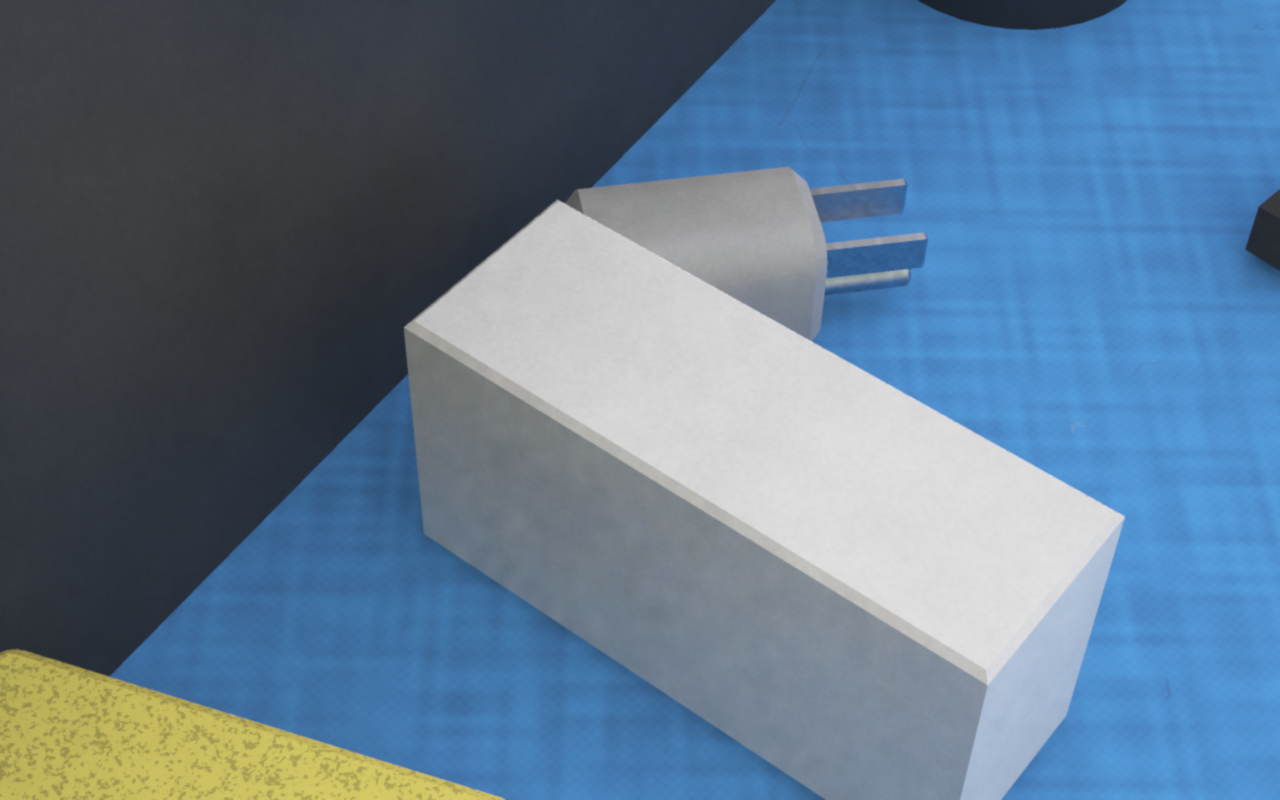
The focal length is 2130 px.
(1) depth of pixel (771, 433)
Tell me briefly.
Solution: Pixel (771, 433) is at a depth of 27.4 cm.
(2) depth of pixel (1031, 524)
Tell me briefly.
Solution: Pixel (1031, 524) is at a depth of 26.5 cm.
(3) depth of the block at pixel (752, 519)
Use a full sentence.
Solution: The block at pixel (752, 519) is at a depth of 26.4 cm.
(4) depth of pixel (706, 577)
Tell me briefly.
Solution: Pixel (706, 577) is at a depth of 27.6 cm.
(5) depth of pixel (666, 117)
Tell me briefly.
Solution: Pixel (666, 117) is at a depth of 38.6 cm.
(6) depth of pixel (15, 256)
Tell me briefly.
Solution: Pixel (15, 256) is at a depth of 24.6 cm.
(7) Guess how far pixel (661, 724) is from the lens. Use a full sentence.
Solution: The distance from the camera to pixel (661, 724) comes out to 30.0 cm.
